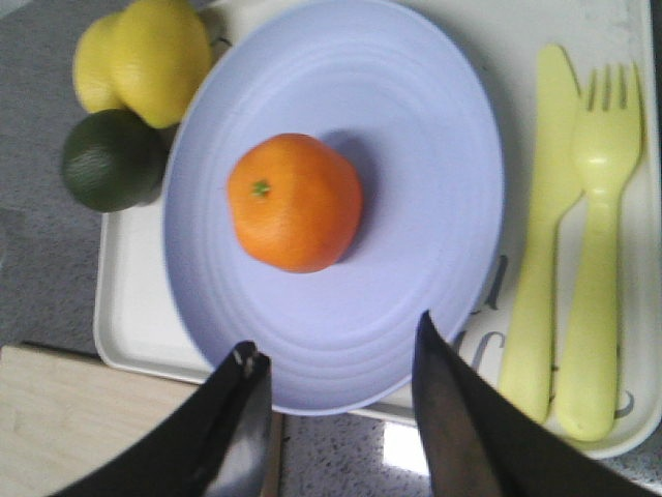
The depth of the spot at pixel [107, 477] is 2.6 in.
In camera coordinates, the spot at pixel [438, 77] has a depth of 10.0 in.
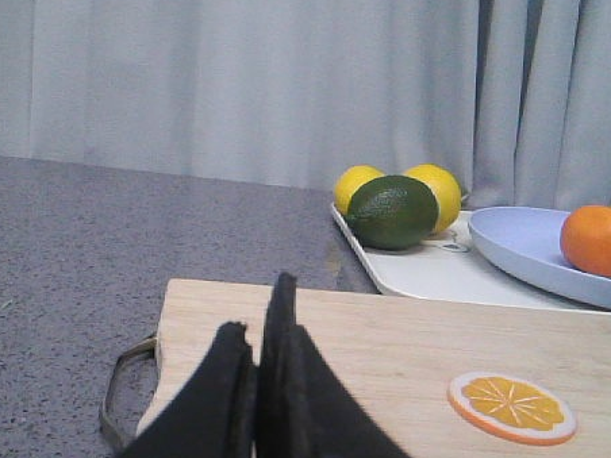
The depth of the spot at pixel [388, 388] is 12.8 in.
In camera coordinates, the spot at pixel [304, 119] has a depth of 30.3 in.
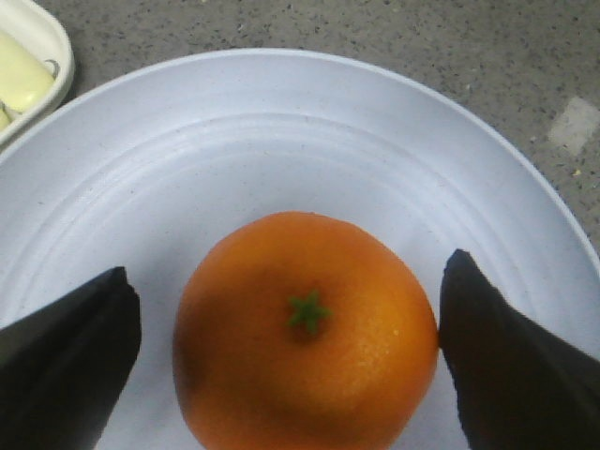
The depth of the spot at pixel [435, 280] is 6.7 in.
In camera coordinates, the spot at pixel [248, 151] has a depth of 7.3 in.
